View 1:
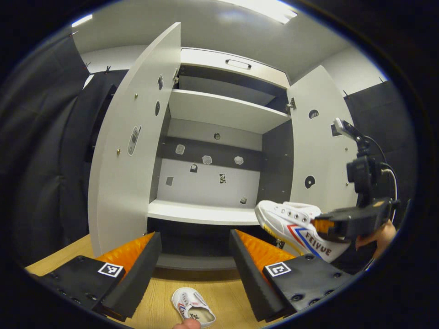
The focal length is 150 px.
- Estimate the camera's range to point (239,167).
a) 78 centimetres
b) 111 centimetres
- a
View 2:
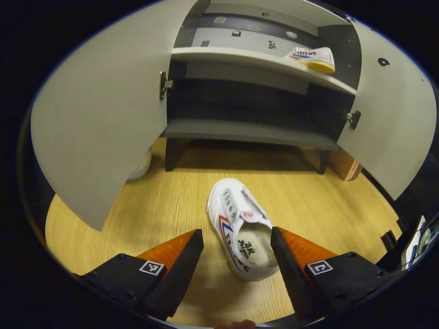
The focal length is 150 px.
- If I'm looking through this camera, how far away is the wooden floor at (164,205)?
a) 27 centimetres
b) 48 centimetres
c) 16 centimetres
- a
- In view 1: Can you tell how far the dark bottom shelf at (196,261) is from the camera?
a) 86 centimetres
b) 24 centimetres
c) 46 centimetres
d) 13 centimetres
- c
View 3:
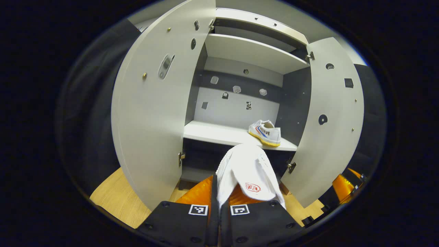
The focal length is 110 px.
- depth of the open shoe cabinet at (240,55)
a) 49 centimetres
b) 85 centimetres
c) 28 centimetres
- a
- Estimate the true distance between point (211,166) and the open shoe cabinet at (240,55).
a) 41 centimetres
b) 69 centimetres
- b
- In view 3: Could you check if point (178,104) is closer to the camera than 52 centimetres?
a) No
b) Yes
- b
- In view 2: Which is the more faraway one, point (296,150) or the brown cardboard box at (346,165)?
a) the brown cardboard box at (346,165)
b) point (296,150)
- b
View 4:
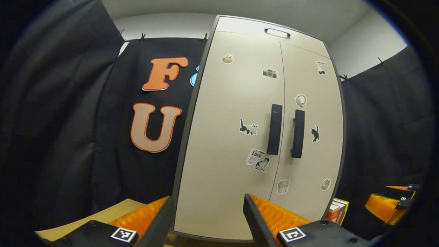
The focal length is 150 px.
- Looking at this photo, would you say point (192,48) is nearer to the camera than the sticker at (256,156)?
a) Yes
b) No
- b
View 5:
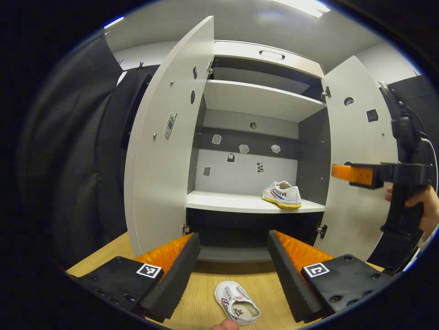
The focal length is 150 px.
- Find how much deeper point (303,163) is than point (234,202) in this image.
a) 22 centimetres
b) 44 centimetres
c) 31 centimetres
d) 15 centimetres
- d
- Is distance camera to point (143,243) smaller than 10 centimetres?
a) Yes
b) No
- b
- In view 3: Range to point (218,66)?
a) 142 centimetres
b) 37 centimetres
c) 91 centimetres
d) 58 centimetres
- d
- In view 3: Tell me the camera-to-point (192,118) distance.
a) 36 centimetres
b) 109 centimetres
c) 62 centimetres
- c
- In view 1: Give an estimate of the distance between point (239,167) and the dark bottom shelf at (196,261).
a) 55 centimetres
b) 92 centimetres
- a
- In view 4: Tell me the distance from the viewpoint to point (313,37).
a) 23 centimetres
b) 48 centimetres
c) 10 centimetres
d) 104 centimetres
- b
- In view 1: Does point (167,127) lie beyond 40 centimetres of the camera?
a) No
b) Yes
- b
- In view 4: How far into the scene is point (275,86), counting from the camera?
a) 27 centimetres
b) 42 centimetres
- b
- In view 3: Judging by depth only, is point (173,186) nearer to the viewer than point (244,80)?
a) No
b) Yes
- b
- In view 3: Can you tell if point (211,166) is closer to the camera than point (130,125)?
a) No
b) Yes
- a
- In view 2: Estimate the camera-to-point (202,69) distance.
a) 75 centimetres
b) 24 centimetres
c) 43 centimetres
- c
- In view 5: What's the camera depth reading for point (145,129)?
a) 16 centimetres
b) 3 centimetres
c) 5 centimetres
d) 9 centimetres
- a
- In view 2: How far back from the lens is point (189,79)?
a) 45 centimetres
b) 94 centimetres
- a
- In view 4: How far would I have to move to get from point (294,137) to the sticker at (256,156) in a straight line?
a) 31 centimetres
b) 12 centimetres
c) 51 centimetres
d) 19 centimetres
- b
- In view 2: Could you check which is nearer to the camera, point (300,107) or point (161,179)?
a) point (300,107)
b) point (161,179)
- b
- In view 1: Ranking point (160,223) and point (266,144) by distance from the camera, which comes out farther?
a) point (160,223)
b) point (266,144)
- b
